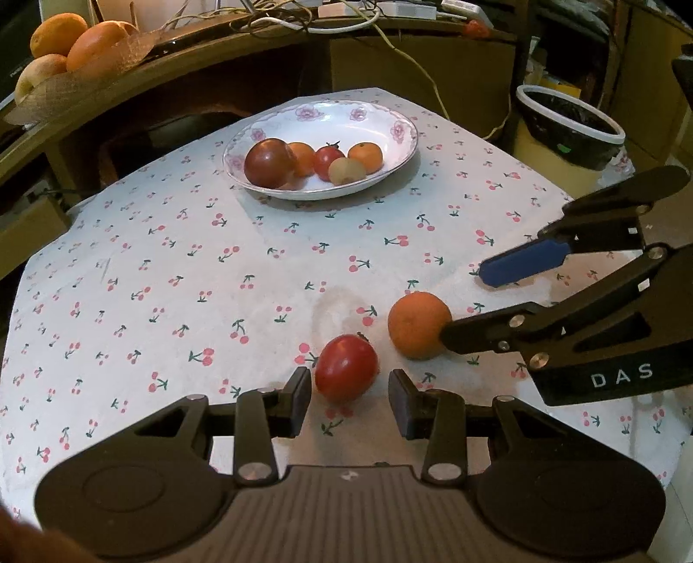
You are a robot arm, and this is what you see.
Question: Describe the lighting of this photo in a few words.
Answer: Dim indoor light, darker background

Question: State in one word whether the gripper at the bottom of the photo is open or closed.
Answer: Open

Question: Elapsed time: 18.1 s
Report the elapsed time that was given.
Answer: 18.1 s

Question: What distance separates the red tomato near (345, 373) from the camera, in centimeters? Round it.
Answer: From the look of it, the red tomato near (345, 373) is 14 cm from the camera.

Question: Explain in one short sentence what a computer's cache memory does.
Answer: It keeps frequently used data close to the processor so it can be reached quickly.

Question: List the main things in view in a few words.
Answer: Gripper, tomatoes, orange fruit, plate, tablecloth, bin, cables

